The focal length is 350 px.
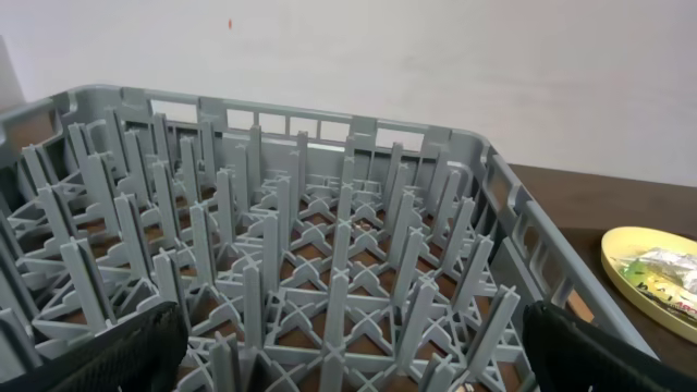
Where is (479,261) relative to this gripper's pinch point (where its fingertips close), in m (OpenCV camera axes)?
(0.100, 0.016, 0.175)

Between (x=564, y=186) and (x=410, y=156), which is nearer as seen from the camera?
(x=410, y=156)

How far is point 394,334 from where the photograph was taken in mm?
273

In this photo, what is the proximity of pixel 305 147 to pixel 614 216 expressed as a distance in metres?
0.458

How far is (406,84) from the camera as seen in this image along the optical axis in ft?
1.855

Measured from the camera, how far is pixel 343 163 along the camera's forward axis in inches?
17.02

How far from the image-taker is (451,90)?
570mm

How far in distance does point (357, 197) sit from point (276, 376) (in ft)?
0.819

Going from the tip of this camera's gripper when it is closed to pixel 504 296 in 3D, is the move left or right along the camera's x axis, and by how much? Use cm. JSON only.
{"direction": "right", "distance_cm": 9.7}

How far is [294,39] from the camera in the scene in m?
0.534

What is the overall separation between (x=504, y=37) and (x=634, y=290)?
38.4 cm

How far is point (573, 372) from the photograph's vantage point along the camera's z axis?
0.230 ft

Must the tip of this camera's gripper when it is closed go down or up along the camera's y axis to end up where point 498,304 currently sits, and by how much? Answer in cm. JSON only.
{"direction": "down", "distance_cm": 3.5}

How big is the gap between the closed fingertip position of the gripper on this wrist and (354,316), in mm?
195

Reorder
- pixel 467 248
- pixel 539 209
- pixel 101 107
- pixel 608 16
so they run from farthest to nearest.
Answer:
1. pixel 608 16
2. pixel 101 107
3. pixel 467 248
4. pixel 539 209

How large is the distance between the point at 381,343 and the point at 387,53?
433mm

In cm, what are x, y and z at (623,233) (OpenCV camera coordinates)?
(33.6, 4.6, 43.2)

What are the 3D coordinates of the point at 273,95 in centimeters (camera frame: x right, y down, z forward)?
(-12.6, -16.5, 57.5)

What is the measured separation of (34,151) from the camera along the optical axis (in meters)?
0.331

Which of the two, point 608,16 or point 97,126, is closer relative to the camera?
point 97,126

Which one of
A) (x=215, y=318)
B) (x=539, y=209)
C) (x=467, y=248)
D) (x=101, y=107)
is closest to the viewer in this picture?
(x=215, y=318)

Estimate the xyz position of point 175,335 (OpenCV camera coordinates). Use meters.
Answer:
(-0.046, 0.036, 0.092)

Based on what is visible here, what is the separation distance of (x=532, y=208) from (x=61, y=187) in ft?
1.525

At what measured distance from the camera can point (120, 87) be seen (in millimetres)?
426

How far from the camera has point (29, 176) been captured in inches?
13.85

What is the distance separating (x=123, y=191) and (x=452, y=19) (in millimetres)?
493

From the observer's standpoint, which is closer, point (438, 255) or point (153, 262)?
point (153, 262)
